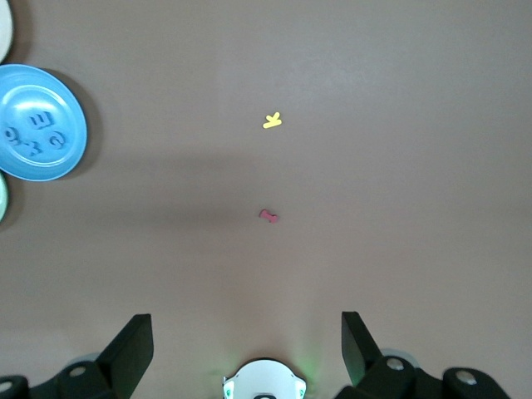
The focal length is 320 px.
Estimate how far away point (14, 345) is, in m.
0.712
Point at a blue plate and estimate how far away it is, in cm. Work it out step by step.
Pixel: (43, 125)
Endpoints: (43, 71), (43, 180)
Size in the image = 180 - 71 = 109 px
True size ≈ 19.0 cm
Distance from the camera = focal length * true size / size in the image = 320 * 19.0 / 109 = 55.8 cm
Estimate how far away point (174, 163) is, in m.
0.604
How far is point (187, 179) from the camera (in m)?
0.613
